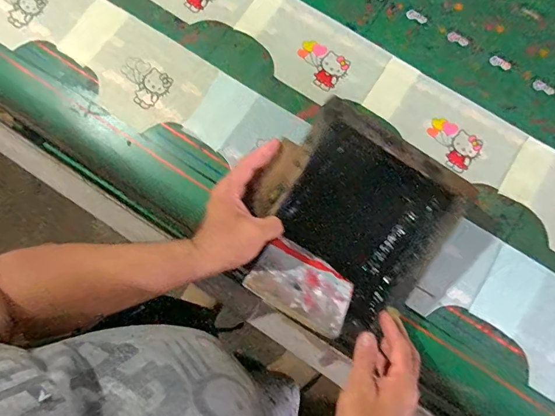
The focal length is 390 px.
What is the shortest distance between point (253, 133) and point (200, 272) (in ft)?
0.81

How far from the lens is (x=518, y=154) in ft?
1.91

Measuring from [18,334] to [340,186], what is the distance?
39.6 cm

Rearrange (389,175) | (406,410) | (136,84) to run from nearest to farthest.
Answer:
(406,410) → (389,175) → (136,84)

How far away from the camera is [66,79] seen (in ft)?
2.02

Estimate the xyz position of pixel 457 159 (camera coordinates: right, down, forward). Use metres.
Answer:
(0.273, -0.073, 0.582)

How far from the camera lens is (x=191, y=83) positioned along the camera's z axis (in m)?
0.60

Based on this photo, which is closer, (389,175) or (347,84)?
(389,175)

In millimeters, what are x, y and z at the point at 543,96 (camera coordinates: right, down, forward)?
(418, -176, 606)

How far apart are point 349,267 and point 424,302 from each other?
0.12 m

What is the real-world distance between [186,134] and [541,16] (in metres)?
0.61

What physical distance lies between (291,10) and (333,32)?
80mm

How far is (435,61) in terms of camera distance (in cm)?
62.1

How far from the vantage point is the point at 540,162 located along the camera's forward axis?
582 millimetres

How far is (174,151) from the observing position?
0.60m

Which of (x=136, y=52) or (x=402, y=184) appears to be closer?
(x=402, y=184)

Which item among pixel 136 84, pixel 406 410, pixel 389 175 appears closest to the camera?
pixel 406 410

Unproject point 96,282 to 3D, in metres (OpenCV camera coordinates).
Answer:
(-0.198, 0.081, 0.422)

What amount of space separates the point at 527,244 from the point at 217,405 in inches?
18.89

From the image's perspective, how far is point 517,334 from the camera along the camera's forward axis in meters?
0.53

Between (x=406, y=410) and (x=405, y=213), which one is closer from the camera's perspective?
(x=406, y=410)

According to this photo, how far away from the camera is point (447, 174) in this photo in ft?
1.66

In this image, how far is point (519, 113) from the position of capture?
60.0cm
